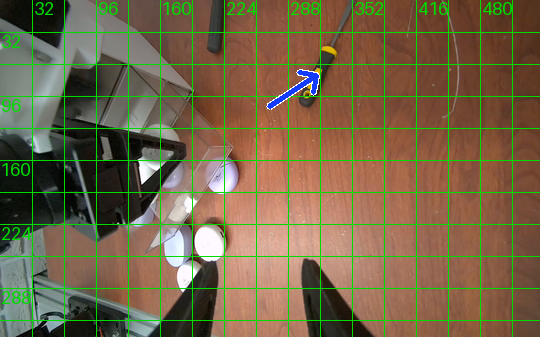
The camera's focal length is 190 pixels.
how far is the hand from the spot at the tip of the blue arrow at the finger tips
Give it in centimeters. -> 18.7 cm
